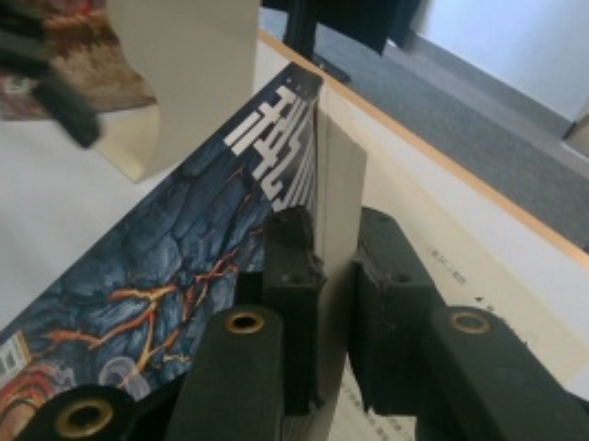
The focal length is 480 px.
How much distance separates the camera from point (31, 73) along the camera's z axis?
0.24 m

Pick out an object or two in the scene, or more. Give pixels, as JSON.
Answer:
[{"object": "magazine", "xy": [151, 285]}]

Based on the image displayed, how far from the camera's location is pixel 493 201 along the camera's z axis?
1.497 ft

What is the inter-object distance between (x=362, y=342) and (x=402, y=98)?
1811 mm

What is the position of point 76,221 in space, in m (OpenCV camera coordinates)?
(-0.170, 0.001, 0.368)

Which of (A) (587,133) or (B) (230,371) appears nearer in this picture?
(B) (230,371)

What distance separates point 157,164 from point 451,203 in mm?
266

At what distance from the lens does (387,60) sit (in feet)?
6.43

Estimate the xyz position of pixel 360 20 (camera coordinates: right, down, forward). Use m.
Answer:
(0.209, -0.636, 1.524)

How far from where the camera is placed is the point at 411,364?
0.260 feet

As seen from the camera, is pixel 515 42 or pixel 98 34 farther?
pixel 515 42

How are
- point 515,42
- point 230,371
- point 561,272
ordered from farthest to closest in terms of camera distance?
point 515,42 → point 561,272 → point 230,371

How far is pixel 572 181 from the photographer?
1582 millimetres

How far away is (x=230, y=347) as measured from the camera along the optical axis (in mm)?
67

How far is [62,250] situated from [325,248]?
31.6 centimetres

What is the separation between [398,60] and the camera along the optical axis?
6.489 ft

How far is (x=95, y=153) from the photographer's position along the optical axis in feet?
1.39

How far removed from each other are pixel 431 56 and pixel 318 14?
1.900ft
